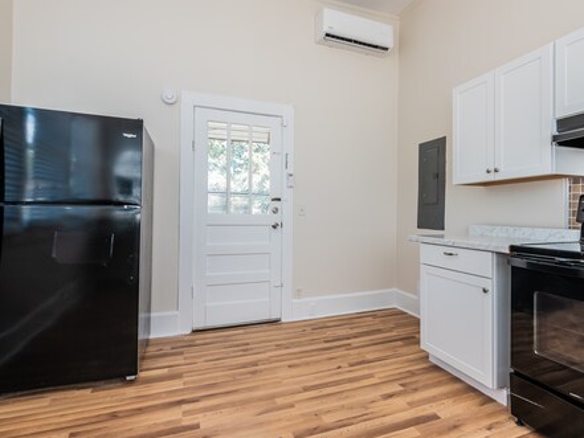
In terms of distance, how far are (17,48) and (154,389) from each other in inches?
106

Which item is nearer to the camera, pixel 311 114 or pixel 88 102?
pixel 88 102

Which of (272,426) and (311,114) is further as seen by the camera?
(311,114)

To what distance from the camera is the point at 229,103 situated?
3.24 meters

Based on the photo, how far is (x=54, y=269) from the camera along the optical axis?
2100 millimetres

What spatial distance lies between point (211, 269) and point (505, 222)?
248cm

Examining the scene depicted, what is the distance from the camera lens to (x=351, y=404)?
1.92 meters

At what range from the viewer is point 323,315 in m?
3.54

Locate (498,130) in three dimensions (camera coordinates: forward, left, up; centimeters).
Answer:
(220, -138, 59)

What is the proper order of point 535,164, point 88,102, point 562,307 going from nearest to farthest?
point 562,307 < point 535,164 < point 88,102

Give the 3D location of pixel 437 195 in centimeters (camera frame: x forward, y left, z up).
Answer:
(321, -140, 23)

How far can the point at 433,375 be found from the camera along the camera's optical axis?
2.22 metres

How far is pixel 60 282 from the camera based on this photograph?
211 centimetres

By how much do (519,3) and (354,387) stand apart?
294 centimetres

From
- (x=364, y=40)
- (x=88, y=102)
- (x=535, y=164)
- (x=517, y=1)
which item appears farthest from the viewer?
(x=364, y=40)

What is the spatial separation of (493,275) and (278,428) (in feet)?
4.57

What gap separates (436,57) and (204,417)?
349cm

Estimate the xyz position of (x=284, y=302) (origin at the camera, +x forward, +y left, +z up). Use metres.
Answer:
(3.42, 0.06, -0.82)

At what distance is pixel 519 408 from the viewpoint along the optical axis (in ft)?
5.46

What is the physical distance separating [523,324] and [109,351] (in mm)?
2339

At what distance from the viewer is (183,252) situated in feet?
10.3

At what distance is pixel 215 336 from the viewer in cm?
304

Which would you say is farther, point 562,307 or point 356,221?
point 356,221
